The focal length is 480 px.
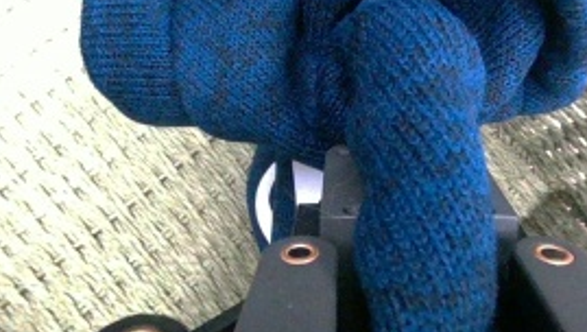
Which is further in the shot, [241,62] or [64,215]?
[64,215]

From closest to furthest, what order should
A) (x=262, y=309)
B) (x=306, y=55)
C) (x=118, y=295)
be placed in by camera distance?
(x=262, y=309), (x=306, y=55), (x=118, y=295)

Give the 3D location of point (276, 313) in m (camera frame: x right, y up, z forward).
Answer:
(-0.002, -0.019, 0.063)

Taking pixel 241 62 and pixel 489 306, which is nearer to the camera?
pixel 489 306

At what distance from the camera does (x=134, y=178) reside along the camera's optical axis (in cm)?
25.7

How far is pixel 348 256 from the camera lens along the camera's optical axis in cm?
8.1

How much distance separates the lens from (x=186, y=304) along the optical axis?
0.806ft

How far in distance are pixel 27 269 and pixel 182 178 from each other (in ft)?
0.283

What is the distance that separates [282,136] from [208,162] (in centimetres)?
15.1

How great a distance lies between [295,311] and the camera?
6.4 centimetres

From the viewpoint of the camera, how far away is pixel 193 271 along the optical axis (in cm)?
24.8

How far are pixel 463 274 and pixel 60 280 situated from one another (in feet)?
0.772

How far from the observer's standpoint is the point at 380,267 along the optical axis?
7.0 cm

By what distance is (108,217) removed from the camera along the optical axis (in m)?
0.255

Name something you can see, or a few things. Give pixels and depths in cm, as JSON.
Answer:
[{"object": "blue garment", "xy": [374, 27], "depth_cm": 7.5}]

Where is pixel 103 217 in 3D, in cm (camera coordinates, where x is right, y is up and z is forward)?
(-9.5, -2.6, 25.5)

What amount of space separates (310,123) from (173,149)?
0.168 meters

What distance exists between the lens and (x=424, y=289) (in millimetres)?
66
